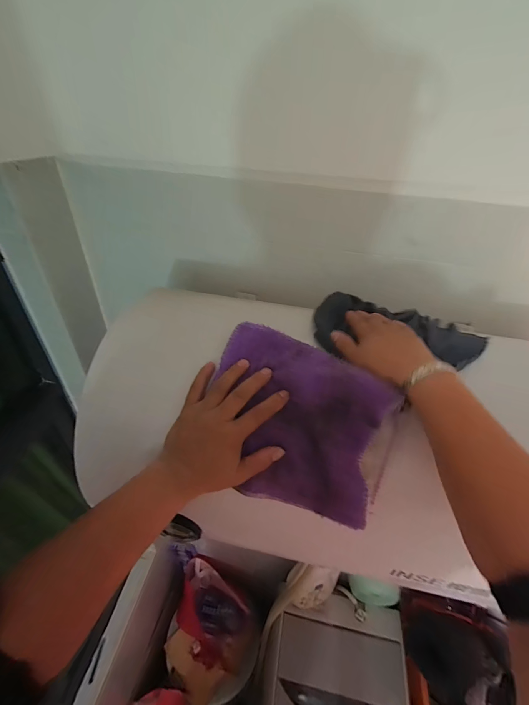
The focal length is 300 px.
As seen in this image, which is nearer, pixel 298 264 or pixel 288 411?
pixel 288 411

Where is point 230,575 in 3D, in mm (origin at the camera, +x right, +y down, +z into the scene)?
(-171, 1135, 1536)

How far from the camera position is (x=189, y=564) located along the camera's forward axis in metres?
1.565

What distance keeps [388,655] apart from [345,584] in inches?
10.40

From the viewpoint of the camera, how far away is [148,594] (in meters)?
1.469

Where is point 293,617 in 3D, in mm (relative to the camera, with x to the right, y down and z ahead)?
(123, 1119, 1277)

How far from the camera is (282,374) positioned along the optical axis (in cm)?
34.1

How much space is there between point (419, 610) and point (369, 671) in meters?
0.315

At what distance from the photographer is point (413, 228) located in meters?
0.590

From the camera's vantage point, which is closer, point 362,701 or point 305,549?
point 305,549

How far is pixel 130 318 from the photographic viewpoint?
1.313ft

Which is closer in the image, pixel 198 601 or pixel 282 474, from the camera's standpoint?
pixel 282 474

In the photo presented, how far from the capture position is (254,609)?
1.486 metres

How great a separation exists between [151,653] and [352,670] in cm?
91.6

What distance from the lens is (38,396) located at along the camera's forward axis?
70.9cm

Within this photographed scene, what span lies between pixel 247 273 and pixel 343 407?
383mm

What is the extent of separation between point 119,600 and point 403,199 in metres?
1.621

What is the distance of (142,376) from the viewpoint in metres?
0.426

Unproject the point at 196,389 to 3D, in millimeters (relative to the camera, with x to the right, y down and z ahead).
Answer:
(-75, 41, 332)

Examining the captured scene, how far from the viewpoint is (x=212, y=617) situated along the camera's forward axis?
1478 mm

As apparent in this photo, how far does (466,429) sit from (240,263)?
1.541 ft

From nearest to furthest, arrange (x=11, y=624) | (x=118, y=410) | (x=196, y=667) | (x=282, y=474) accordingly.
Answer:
(x=11, y=624) < (x=282, y=474) < (x=118, y=410) < (x=196, y=667)

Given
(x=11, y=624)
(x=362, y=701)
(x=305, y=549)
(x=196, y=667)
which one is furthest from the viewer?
(x=196, y=667)
